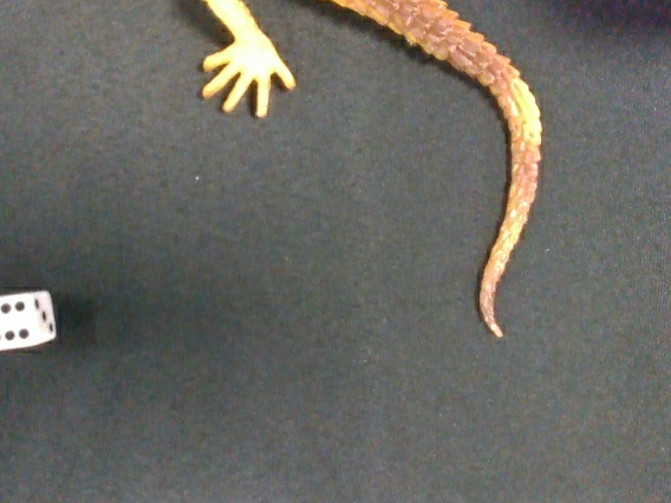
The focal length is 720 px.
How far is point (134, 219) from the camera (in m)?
0.230
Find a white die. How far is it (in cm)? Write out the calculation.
Location: (15, 320)
Edges: (14, 293), (21, 349)
Size in pixels = √((21 - 14)² + (349 - 293)²) = 56 px
Actual size ≈ 1.7 cm
Depth = focal length · actual size / size in pixels = 720 · 1.7 / 56 = 21.9 cm
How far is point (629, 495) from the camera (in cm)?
22.9
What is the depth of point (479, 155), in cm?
22.8
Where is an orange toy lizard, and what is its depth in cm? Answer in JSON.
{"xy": [526, 155], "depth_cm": 22.4}
